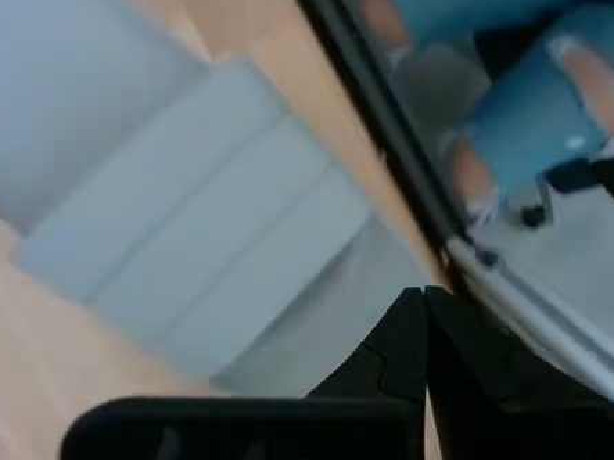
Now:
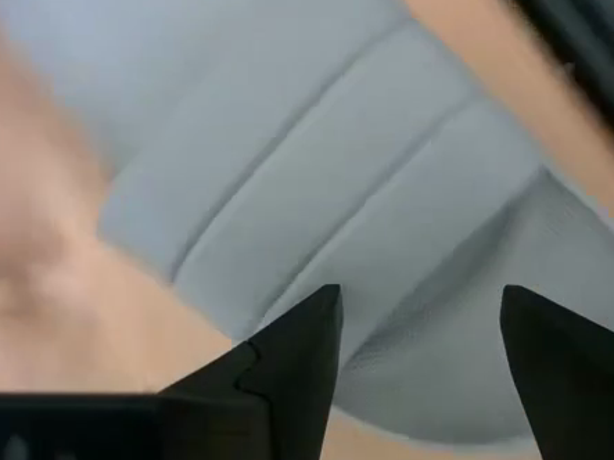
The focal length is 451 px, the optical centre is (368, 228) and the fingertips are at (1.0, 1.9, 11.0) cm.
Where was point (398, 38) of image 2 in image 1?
[280, 126]
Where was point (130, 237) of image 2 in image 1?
[46, 276]
